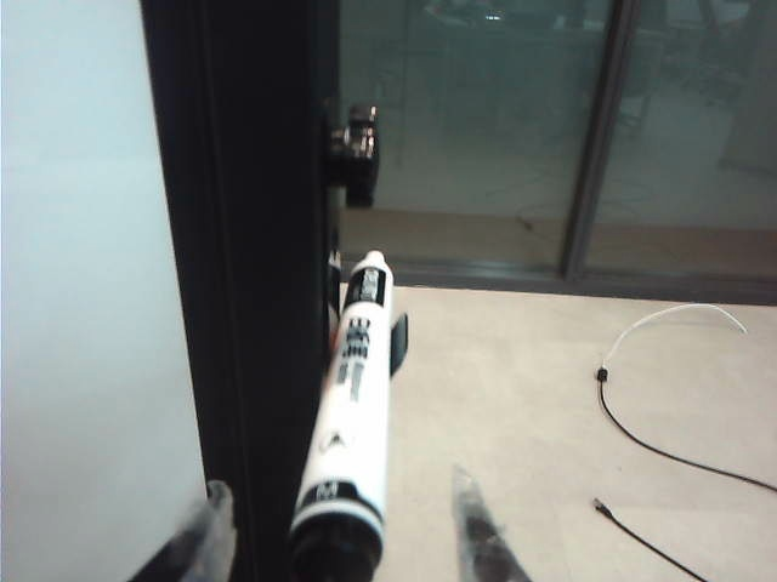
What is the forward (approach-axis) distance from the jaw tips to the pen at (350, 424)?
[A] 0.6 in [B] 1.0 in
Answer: [A] 0.6 in
